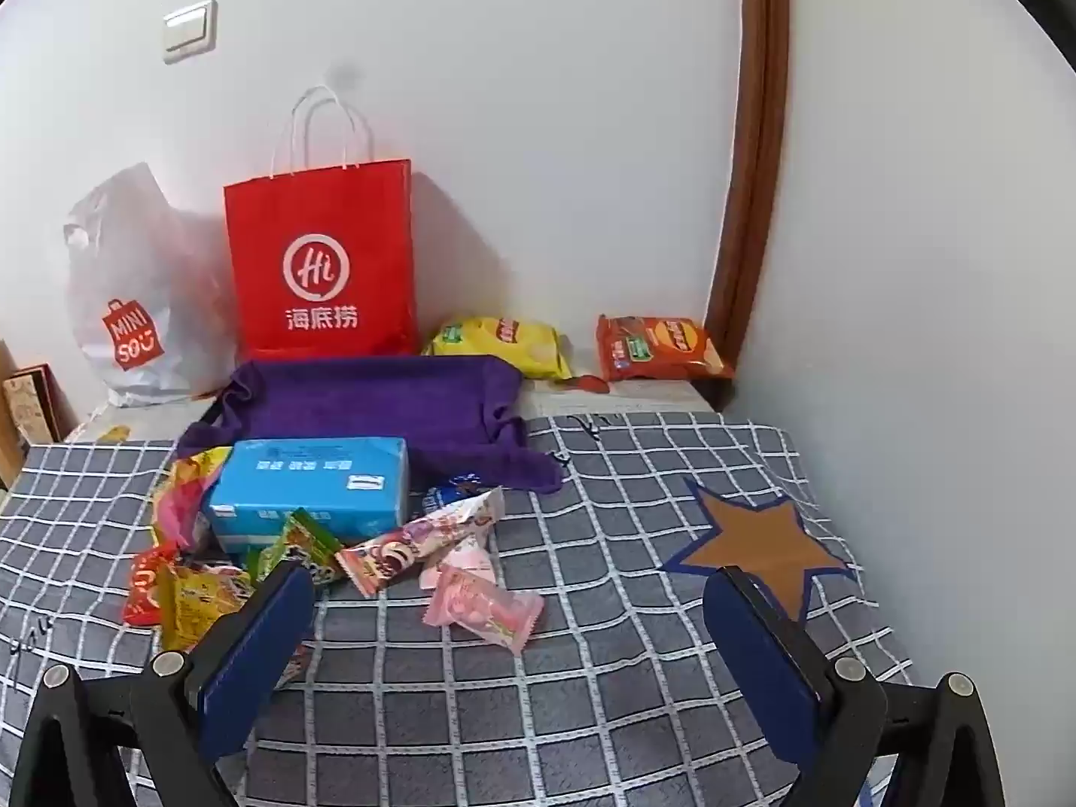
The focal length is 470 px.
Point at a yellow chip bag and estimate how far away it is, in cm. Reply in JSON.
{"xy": [530, 348], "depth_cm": 60.0}
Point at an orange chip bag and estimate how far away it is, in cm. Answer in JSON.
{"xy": [659, 348], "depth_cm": 62.4}
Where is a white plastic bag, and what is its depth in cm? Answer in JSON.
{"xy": [150, 293], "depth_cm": 42.5}
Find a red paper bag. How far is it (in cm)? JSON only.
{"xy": [321, 242], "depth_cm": 47.5}
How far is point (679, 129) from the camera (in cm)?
51.8
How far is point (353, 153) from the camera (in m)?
0.50
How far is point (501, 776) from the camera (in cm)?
20.5
